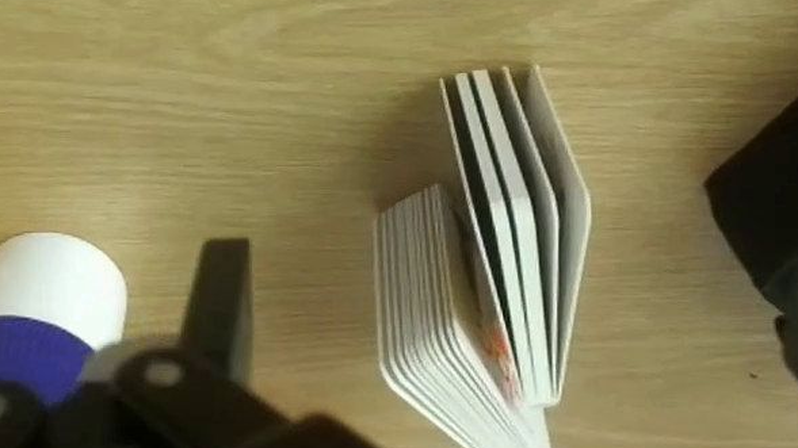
- What's the end-to-end length of the small white book?
a. 132.1 cm b. 14.6 cm c. 30.5 cm d. 63.4 cm
- b
- Estimate how far from the lens the small white book is.
a. 112.5 cm b. 34.2 cm c. 62.1 cm d. 18.9 cm
- b
